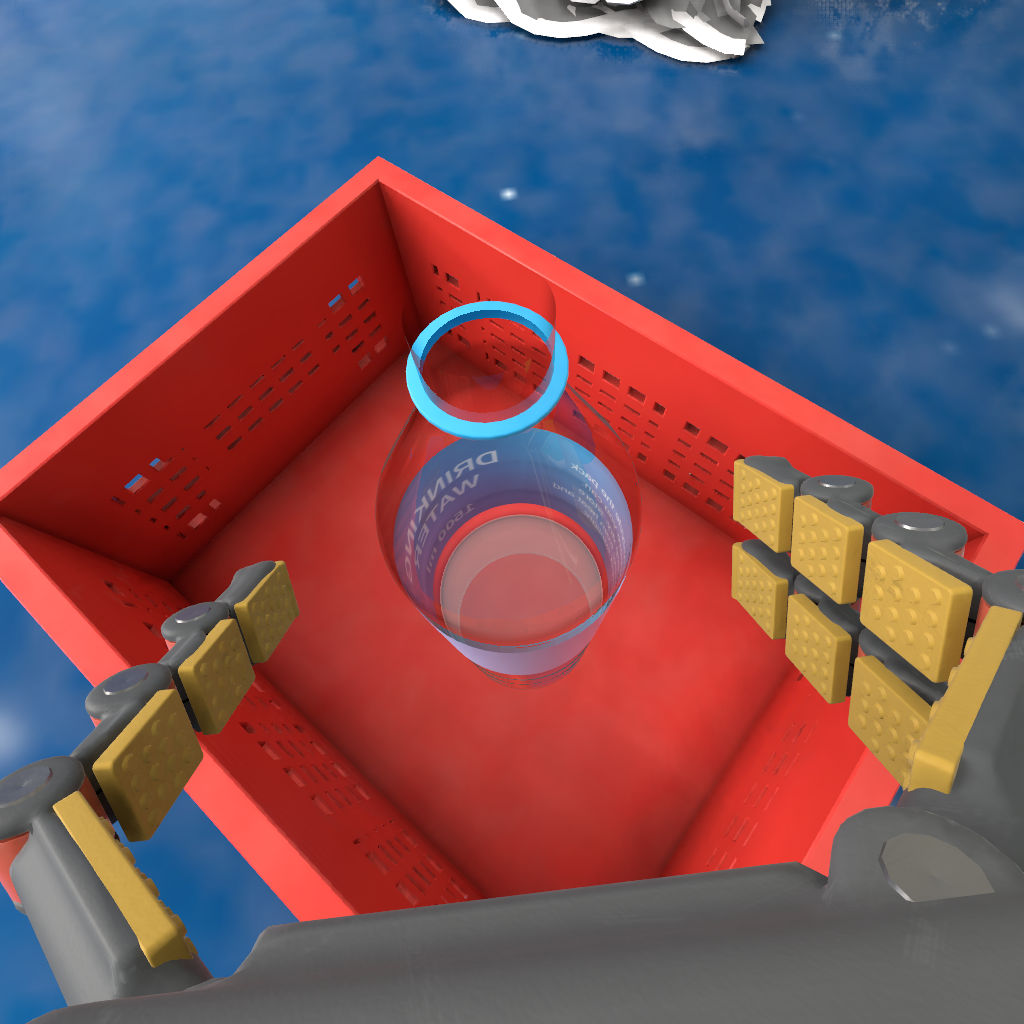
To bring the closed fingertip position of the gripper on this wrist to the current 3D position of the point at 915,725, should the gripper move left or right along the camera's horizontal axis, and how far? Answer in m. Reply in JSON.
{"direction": "right", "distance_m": 0.071}

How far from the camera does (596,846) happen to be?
1.132 feet

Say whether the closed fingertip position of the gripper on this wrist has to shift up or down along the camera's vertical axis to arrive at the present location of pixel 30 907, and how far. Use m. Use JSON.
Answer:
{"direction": "down", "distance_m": 0.040}

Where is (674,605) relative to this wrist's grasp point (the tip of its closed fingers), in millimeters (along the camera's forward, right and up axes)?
(228, 115, -53)

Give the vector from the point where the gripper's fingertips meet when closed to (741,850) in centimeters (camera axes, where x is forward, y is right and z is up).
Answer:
(9.5, 10.8, -14.6)

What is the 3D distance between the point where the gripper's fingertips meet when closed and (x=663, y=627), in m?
0.26

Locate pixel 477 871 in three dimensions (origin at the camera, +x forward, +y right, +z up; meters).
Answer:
(0.343, -0.021, -0.221)

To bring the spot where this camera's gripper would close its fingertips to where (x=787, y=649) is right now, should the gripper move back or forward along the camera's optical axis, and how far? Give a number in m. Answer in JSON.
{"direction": "back", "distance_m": 0.026}

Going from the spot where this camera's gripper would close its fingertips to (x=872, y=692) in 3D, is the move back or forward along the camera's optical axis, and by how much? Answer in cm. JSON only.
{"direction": "back", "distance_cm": 5.8}

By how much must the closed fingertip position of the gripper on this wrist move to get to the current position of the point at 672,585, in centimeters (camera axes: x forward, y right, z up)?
(23.3, 11.5, -3.9)

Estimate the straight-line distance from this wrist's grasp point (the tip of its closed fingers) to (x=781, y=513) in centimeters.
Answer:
7.4

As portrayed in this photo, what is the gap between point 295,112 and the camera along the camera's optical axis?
2.071 ft

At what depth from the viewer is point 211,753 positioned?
9.34 inches

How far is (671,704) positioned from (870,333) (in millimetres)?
367

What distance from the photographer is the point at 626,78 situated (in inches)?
24.57

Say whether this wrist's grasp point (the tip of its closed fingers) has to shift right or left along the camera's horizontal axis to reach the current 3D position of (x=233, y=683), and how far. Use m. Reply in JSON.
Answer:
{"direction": "left", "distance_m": 0.065}

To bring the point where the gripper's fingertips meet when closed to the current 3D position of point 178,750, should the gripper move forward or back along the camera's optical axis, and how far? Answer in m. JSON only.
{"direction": "back", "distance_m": 0.059}

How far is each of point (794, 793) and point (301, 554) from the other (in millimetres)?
348

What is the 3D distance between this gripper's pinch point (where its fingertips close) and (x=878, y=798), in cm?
18.0

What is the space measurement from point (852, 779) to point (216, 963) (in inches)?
14.94
